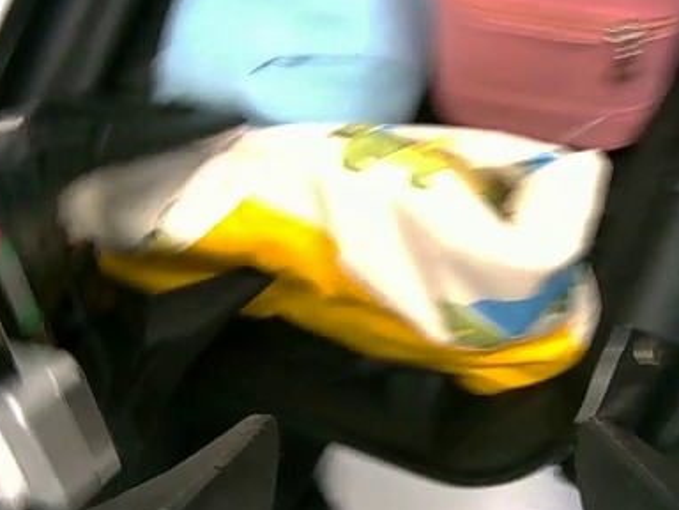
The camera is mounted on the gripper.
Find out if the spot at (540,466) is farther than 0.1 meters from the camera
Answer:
yes
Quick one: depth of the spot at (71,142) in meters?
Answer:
0.263 meters
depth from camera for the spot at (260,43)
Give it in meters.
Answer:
0.391 meters
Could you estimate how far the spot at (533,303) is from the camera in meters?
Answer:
0.264 meters
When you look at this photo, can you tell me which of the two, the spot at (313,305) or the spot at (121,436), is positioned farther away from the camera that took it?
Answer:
the spot at (313,305)
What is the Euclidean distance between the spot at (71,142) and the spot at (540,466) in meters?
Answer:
0.236 meters
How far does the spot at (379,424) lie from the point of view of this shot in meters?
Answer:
0.345 meters
